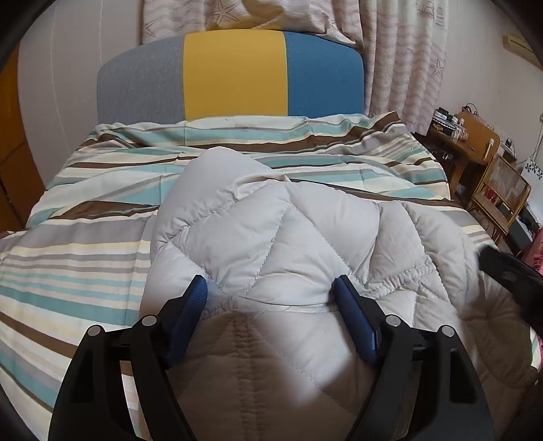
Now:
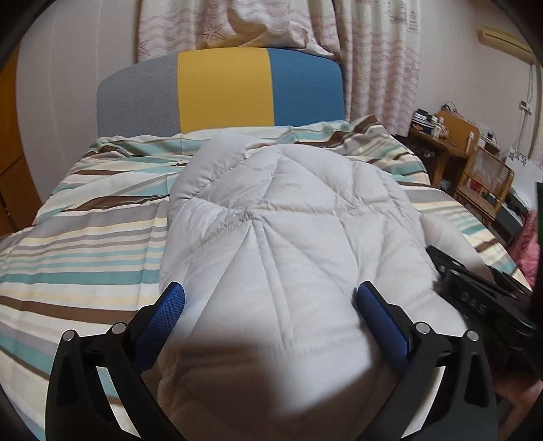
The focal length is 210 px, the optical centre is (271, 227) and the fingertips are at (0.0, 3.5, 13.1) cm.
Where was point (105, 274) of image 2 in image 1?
[89, 308]
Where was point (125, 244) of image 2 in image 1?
[109, 272]
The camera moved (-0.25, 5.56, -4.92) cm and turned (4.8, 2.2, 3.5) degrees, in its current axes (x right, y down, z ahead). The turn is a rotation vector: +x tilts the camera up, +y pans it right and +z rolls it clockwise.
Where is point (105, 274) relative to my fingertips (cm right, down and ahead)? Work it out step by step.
In image 1: (89, 308)
Lens distortion: too large to triangulate
Depth by eye ≈ 18.0 cm
Right of the camera ≈ -19.1 cm
Down from the camera ≈ 5.5 cm
Offset = (right, down, depth) − fingertips = (-19.1, 5.5, 18.0) − (0.0, 3.5, 13.1) = (-19.1, 2.0, 4.9) cm
Between the fingers? no
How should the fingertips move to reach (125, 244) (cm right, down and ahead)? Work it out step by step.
In image 1: (109, 272)
Lens distortion: too large to triangulate
Depth by eye ≈ 22.0 cm
Right of the camera ≈ -18.6 cm
Down from the camera ≈ 2.2 cm
Offset = (right, down, depth) − fingertips = (-18.6, 2.2, 22.0) − (0.0, 3.5, 13.1) = (-18.6, -1.3, 8.9) cm
Between the fingers? no
